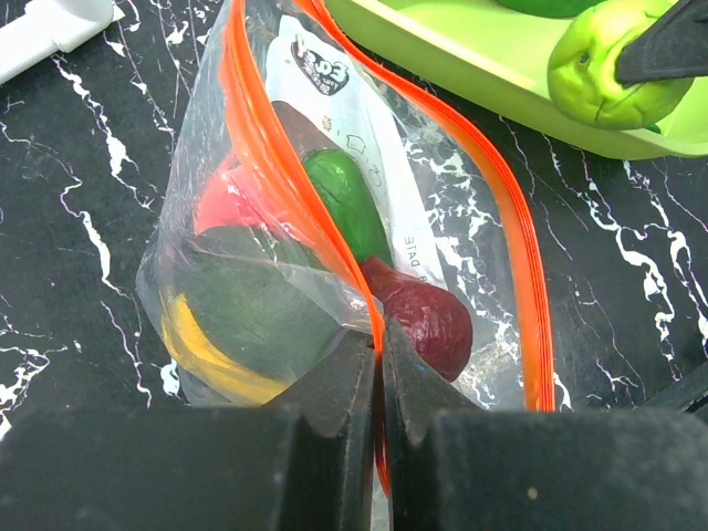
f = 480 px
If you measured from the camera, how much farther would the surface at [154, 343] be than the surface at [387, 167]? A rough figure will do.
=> 14cm.
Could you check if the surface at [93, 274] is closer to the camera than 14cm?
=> No.
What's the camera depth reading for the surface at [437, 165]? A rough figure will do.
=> 38cm.
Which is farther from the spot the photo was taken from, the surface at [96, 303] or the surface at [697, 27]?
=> The surface at [96, 303].
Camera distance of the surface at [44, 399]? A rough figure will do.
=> 32cm.
